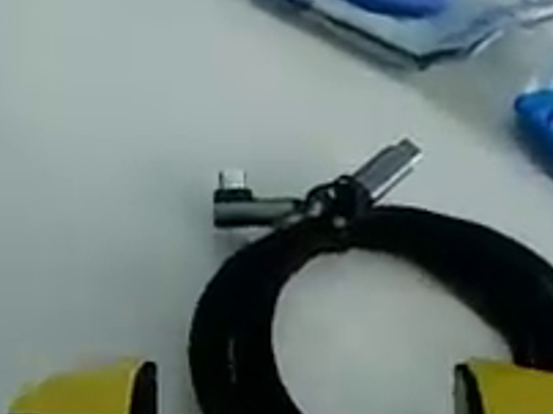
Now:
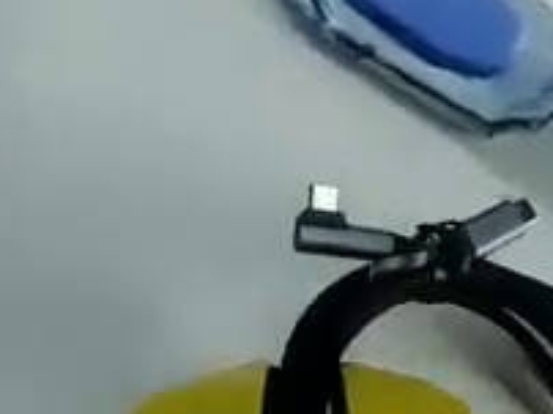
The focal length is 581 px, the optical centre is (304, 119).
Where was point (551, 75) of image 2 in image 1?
[483, 11]
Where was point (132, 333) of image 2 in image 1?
[92, 274]
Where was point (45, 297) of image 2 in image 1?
[13, 251]
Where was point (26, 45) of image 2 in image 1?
out of view
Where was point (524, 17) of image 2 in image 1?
out of view
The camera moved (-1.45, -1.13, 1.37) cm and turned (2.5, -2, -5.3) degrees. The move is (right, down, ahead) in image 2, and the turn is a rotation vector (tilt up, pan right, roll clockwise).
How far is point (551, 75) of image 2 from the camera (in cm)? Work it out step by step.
Same point in image 1: (483, 11)
Lens distortion: too large to triangulate
Depth: about 24.4 cm
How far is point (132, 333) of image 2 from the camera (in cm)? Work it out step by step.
Same point in image 1: (92, 274)
Lens distortion: too large to triangulate
Depth: about 14.5 cm
